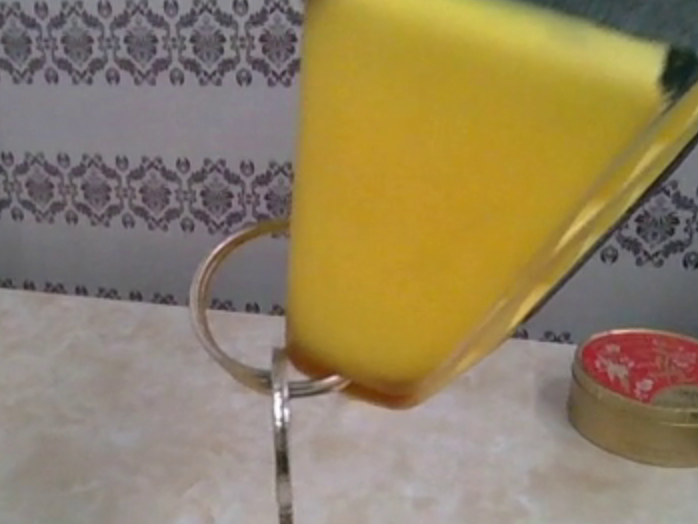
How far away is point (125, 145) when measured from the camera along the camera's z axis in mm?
695

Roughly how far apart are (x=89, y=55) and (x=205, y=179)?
14.6cm

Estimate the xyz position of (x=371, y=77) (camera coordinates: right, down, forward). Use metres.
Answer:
(0.002, -0.017, 0.073)

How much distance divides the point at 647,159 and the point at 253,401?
46.1 cm

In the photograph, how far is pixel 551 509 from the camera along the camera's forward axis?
0.434 meters

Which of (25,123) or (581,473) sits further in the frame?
(25,123)

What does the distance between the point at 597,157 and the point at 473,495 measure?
0.399 m

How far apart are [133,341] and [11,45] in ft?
0.979

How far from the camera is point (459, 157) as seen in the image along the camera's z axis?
0.073 m

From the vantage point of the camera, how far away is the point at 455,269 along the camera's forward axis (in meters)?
0.075

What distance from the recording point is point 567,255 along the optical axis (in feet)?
0.293

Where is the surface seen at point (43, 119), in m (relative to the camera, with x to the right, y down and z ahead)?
(-0.280, -0.132, 0.701)

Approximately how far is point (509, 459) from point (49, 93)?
1.644 ft

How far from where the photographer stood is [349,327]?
0.077 metres

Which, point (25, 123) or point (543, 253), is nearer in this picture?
point (543, 253)

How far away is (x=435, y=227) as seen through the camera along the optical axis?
0.243 ft

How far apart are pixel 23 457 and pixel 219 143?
32.5 centimetres

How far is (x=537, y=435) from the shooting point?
0.496m

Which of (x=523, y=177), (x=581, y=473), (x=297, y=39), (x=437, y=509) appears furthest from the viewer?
(x=297, y=39)

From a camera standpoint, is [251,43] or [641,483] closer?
[641,483]

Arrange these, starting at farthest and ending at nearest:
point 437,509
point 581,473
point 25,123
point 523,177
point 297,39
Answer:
point 25,123 > point 297,39 > point 581,473 > point 437,509 > point 523,177

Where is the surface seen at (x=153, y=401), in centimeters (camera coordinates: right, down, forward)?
(-13.3, 9.5, 52.1)

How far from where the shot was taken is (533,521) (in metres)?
0.423
